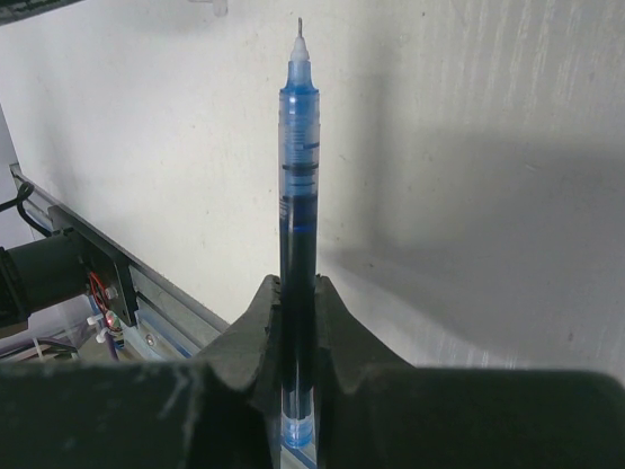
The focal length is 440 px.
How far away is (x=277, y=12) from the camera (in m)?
0.141

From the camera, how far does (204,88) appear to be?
0.187 m

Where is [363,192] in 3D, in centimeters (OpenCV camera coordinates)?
(1.6, -1.3, 13.9)

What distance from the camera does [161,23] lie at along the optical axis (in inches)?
7.71

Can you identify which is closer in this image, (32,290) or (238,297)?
(238,297)

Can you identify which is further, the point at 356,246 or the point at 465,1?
the point at 356,246

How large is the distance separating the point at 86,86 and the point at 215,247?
163 millimetres

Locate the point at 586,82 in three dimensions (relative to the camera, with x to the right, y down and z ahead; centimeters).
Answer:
(5.4, -3.0, 8.6)

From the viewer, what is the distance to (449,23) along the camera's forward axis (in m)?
0.102

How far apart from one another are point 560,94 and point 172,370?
0.092 meters

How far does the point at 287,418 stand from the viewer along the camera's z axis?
0.431 ft

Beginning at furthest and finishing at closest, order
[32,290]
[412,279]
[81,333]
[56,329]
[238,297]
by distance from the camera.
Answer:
[56,329], [81,333], [32,290], [238,297], [412,279]

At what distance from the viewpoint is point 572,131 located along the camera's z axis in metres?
0.091

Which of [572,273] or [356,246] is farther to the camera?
[356,246]

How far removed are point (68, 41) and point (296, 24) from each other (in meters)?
0.233

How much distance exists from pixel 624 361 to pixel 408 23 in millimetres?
94

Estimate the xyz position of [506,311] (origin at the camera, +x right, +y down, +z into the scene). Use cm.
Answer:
(5.1, 2.0, 11.5)

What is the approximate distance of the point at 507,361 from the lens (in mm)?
119

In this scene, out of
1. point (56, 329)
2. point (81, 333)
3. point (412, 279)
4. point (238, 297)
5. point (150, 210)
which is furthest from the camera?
point (56, 329)

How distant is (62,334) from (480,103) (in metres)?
0.789

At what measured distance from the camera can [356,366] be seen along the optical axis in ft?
0.253

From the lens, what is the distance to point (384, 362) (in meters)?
0.080
